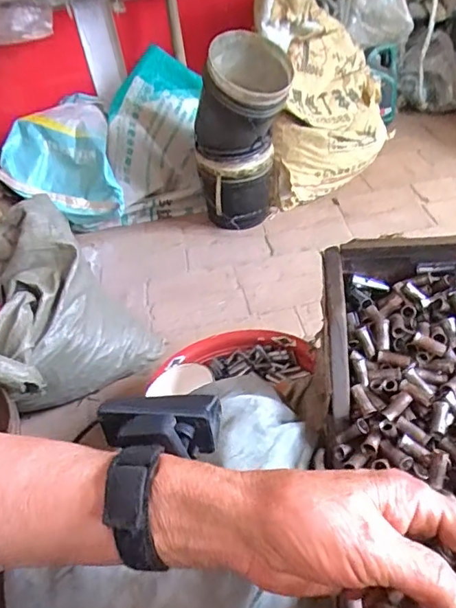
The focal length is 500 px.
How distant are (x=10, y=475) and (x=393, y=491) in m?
0.203

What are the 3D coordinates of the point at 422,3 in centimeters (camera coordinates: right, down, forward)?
(72.4, -112.3, 183.7)

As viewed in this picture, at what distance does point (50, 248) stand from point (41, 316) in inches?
5.00

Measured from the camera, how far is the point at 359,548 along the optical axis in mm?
219

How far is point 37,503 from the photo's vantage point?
27.1cm

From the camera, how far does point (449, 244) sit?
1.442ft

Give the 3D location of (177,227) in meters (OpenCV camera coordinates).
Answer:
(-0.158, -0.242, 1.584)

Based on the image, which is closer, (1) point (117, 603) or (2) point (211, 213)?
(1) point (117, 603)

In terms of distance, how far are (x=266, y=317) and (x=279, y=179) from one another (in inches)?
21.88

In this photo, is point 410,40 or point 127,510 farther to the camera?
point 410,40

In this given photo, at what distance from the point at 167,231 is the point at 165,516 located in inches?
53.21

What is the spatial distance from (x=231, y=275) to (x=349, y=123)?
0.668 metres

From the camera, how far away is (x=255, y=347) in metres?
0.972

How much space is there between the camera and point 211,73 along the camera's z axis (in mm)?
1162

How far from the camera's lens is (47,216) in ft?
3.048

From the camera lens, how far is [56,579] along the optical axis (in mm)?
344

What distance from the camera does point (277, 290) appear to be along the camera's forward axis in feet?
4.056

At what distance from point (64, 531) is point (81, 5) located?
1.509 meters

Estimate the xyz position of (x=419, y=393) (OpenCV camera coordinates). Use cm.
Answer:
(14.5, 6.8, 37.4)

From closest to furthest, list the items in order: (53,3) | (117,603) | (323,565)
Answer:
(323,565), (117,603), (53,3)

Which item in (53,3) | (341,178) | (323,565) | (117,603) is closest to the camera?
(323,565)

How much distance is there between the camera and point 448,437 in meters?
0.357

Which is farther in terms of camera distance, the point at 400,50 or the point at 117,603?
the point at 400,50
